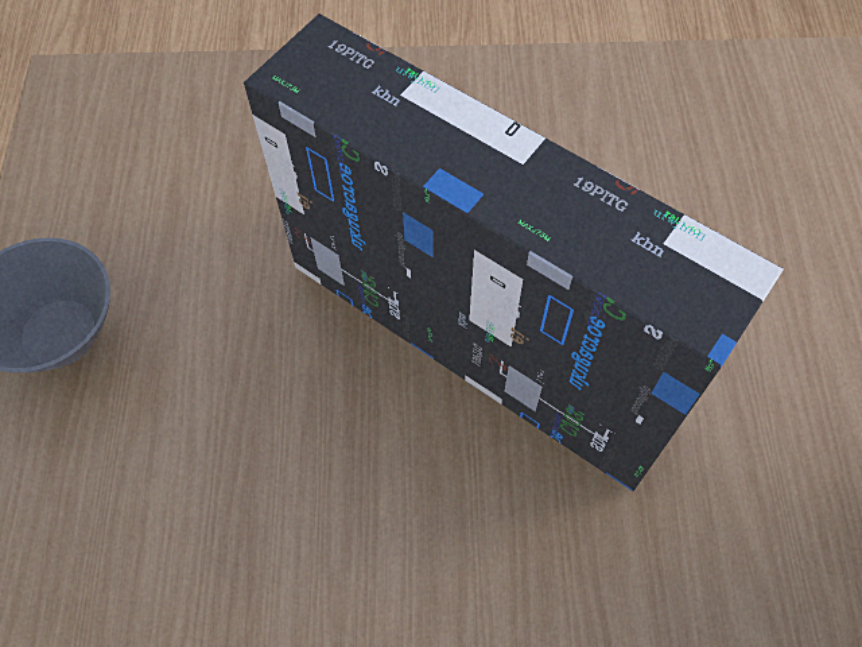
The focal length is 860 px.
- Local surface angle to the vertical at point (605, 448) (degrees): 0 deg
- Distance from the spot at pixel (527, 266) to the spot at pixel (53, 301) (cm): 29.6 centimeters
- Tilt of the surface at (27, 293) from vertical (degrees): 30 deg
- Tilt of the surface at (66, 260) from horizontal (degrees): 63 deg
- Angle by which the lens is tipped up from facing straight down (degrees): 27 deg
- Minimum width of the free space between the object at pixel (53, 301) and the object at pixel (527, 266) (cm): 9.6 centimeters
